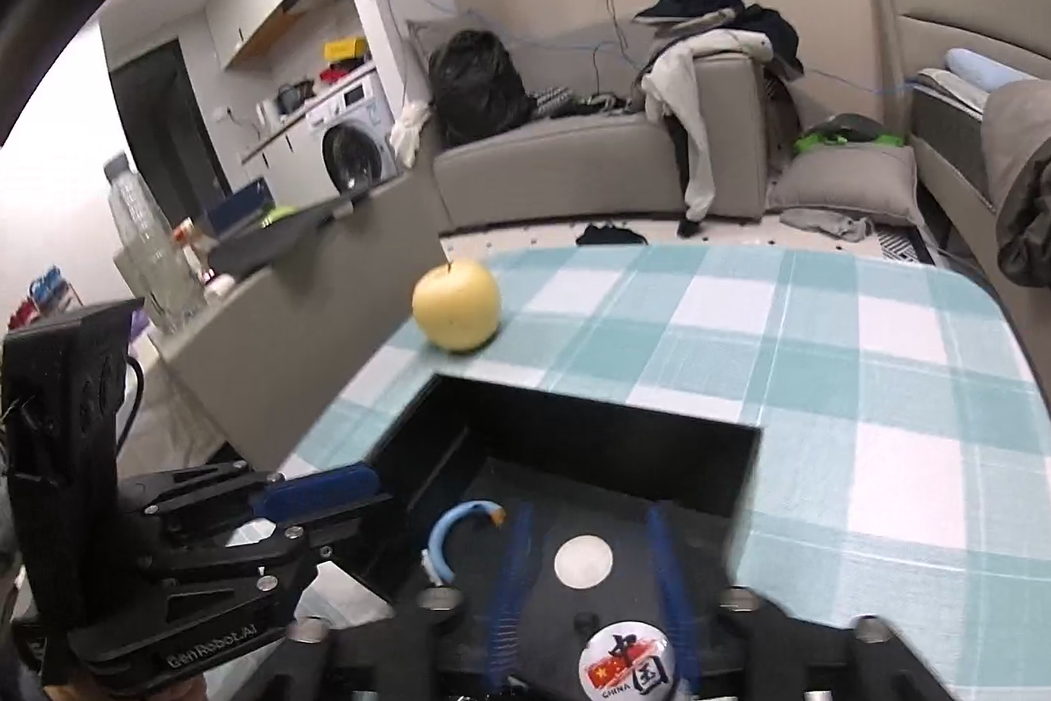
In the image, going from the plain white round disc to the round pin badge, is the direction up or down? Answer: down
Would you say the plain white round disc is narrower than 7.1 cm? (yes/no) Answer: Yes
